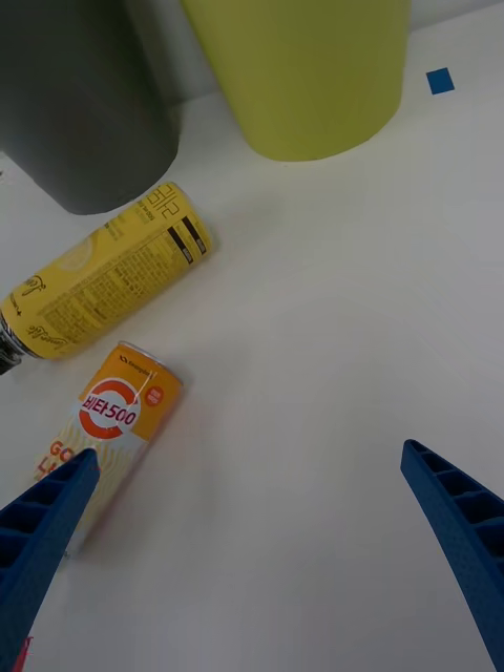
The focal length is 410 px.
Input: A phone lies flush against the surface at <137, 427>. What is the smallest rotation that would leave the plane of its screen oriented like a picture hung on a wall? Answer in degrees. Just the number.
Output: 9
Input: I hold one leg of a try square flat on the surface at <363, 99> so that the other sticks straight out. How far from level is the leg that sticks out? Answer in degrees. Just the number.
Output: 7
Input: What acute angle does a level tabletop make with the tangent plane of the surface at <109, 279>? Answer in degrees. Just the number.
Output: 60
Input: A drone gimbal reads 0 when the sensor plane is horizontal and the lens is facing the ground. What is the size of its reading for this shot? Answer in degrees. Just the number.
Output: 35
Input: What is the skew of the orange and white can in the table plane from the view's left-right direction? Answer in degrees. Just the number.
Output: 59
